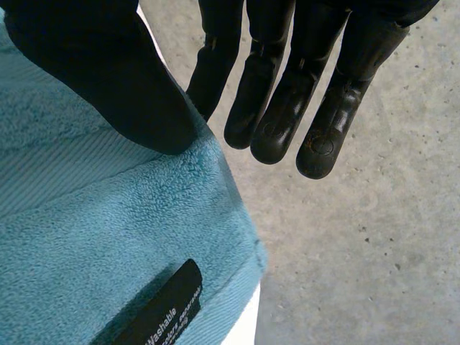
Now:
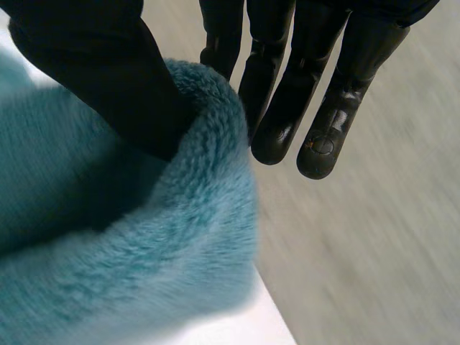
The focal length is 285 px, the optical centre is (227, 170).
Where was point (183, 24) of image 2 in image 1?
out of view
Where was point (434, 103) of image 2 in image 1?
out of view
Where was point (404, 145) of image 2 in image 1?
out of view
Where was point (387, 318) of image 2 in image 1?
[322, 179]
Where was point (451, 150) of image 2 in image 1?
out of view
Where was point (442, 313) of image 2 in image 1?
[377, 173]
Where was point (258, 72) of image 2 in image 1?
moved
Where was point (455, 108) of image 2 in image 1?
out of view
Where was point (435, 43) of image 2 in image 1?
out of view
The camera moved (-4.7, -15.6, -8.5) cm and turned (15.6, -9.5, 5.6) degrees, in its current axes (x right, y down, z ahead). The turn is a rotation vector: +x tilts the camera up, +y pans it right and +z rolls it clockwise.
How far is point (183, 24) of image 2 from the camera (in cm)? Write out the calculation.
In image 1: out of view, so can't triangulate
Depth by eye ~ 68.0 cm
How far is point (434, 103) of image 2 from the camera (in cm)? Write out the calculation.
In image 1: out of view, so can't triangulate
Depth by eye ~ 50.6 cm
